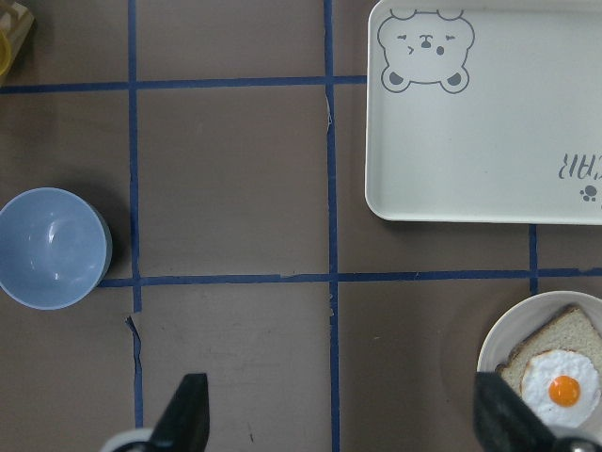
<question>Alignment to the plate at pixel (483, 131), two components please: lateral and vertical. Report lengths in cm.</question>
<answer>20.0 cm to the right, then 13.1 cm up</answer>
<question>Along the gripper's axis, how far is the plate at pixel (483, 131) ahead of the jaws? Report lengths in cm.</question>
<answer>Approximately 37.9 cm</answer>
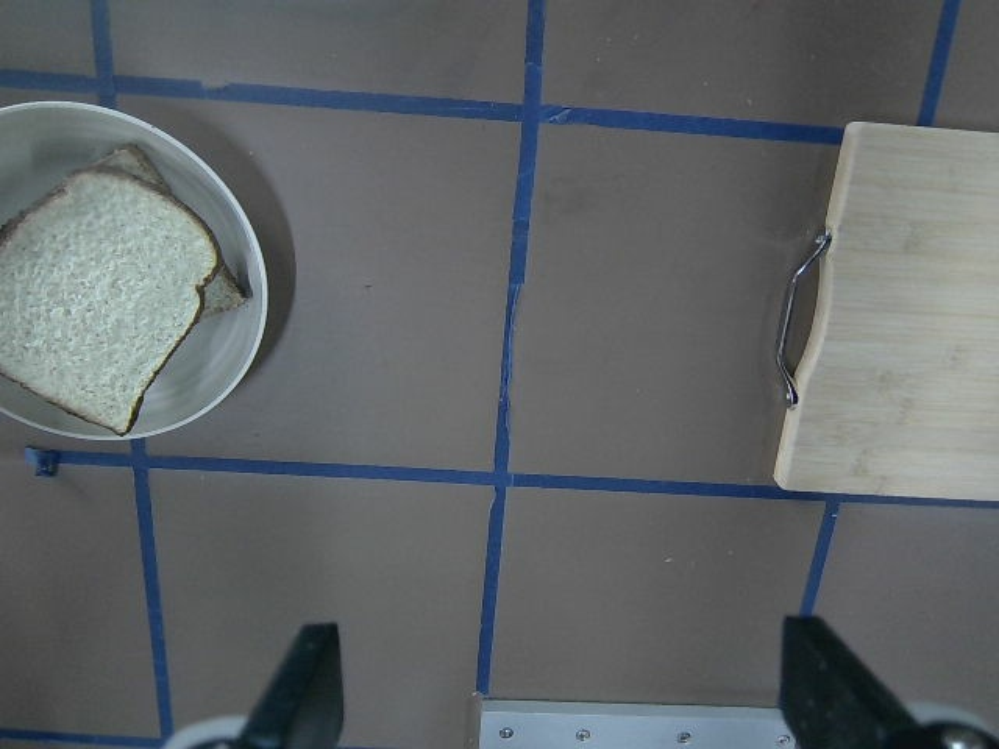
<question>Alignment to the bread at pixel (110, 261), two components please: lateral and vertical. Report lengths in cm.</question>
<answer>23.3 cm to the left, then 9.3 cm up</answer>
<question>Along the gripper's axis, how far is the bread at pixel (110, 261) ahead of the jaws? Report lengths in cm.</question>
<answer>Approximately 25.7 cm</answer>
